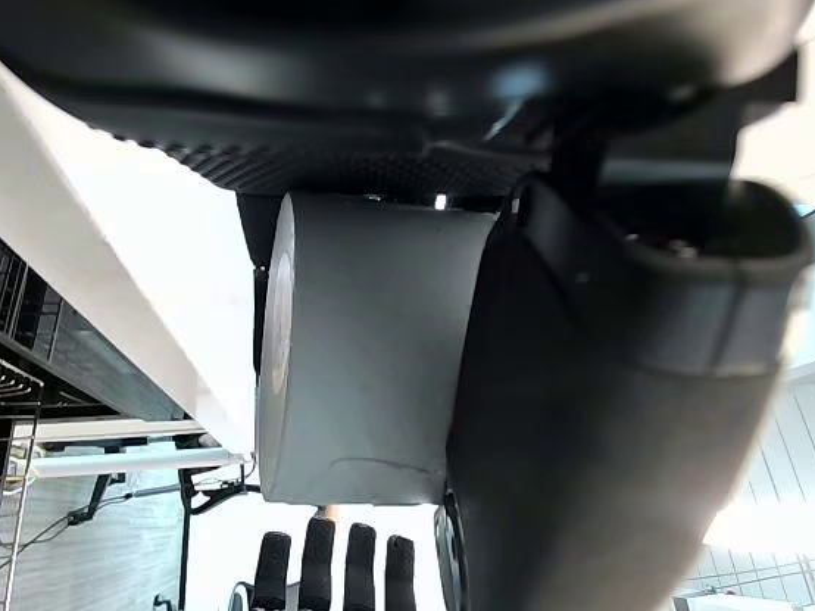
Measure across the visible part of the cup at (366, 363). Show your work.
Actual size ≈ 5.4 cm
Edge pixels: (348, 504), (387, 204)
Size in pixels = √((387 − 348)² + (504 − 204)²) = 303 px
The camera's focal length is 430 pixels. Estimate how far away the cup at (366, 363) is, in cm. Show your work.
Distance from the camera = focal length × actual size / size in pixels = 430 × 5.4 / 303 = 7.7 cm
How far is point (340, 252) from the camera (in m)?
0.075
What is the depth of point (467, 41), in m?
0.040
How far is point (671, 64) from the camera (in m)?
0.041
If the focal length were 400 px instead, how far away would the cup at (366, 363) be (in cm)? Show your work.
Distance from the camera = focal length × actual size / size in pixels = 400 × 5.4 / 303 = 7.1 cm
